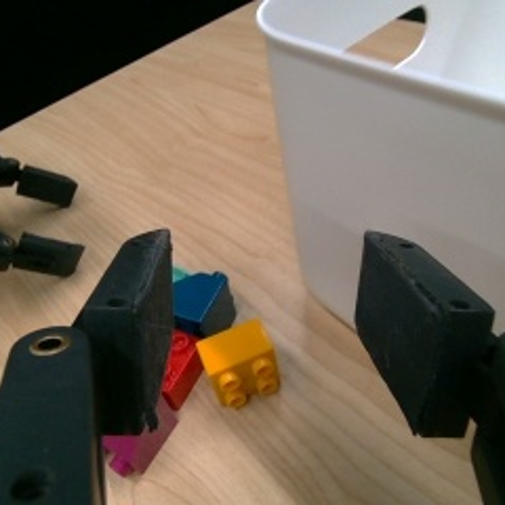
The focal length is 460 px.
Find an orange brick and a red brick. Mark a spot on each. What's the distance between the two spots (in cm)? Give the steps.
Orange brick: pixel (238, 365), depth: about 19.9 cm
Red brick: pixel (179, 367), depth: about 21.8 cm
Offset in the image plane: about 2.8 cm
Depth offset = 21.8 - 19.9 = 1.9 cm
Straight-line distance = sqrt(offset in the image plane^2 + depth offset^2) = sqrt(2.8^2 + 1.9^2) = 3.4 cm
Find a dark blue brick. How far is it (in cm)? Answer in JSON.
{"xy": [203, 301], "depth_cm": 22.6}
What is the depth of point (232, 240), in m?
0.297
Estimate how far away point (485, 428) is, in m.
0.072
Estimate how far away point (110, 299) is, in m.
0.077
